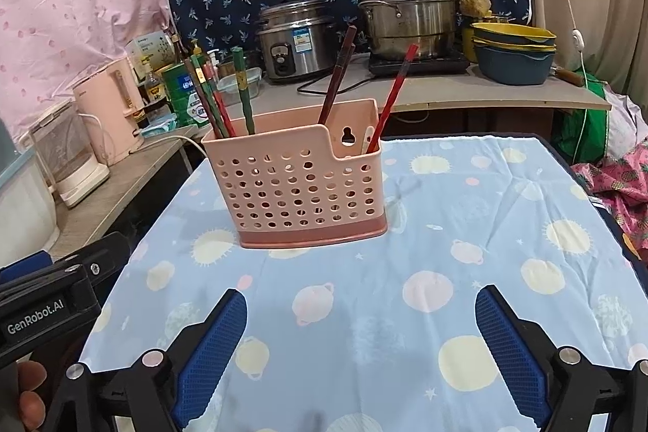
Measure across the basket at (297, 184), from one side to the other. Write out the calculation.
Physical size ~ 15.9 cm
Edges: (287, 110), (304, 246)
Size in pixels = sqrt((304 - 287)**2 + (246 - 110)**2) = 137 px
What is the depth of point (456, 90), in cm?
69.0
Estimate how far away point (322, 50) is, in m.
0.888
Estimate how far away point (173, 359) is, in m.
0.063
